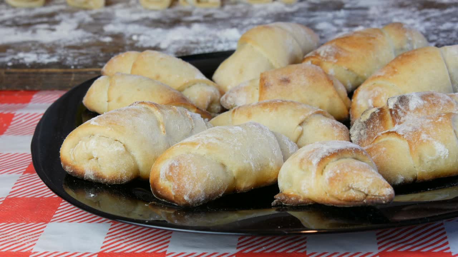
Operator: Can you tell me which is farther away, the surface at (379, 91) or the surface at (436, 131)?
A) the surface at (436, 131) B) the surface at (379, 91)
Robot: B)
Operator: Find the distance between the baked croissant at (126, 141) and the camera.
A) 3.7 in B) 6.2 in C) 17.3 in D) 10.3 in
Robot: C)
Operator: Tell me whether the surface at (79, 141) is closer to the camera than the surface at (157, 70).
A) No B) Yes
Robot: B)
